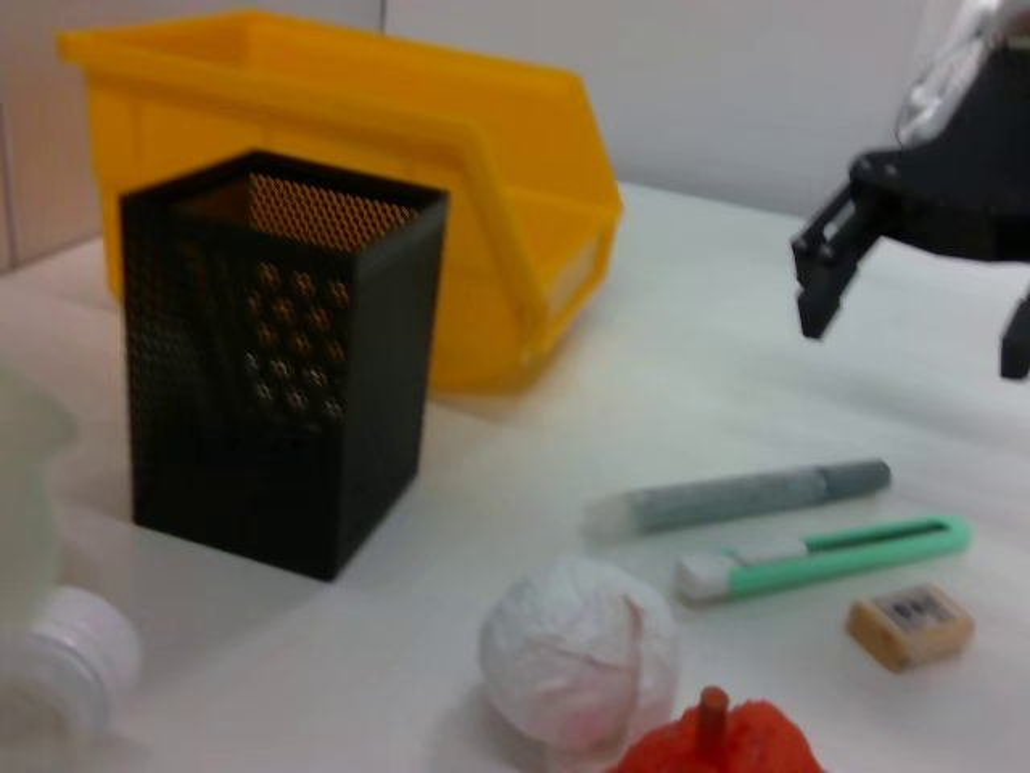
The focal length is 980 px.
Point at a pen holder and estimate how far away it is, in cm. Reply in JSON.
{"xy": [280, 274], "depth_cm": 25.9}
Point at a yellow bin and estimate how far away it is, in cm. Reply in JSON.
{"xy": [195, 92], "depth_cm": 38.3}
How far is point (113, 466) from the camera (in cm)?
34.3
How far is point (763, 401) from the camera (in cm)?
45.2
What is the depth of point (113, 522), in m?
0.32
